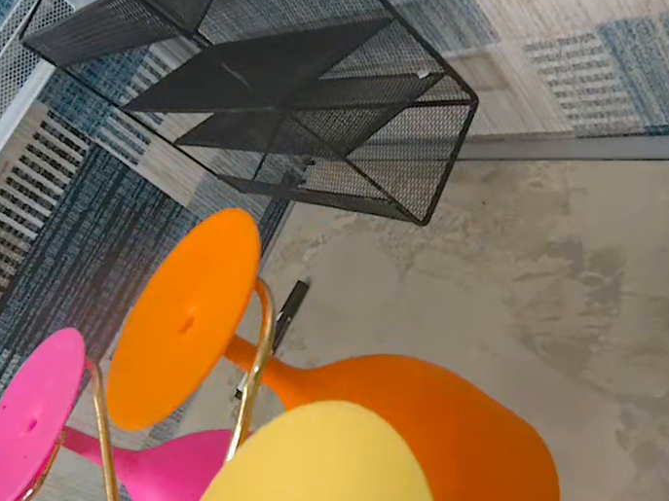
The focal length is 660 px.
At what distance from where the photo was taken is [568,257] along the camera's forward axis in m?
0.548

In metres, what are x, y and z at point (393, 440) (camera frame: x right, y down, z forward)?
(0.012, 0.035, 0.131)

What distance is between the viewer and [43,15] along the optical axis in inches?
26.48

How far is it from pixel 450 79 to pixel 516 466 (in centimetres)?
40.0

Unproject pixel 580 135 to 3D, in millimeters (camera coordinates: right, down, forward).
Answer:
(227, -100, 618)

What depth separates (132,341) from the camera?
23.3 centimetres

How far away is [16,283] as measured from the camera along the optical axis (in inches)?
30.13

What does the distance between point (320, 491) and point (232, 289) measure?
7.7 cm

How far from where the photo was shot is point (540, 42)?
0.550 meters

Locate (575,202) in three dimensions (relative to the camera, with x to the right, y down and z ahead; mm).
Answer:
(205, -38, 571)

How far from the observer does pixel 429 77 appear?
565mm

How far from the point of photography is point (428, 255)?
0.662 metres

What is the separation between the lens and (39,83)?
0.674 m

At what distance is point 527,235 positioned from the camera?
0.589 meters
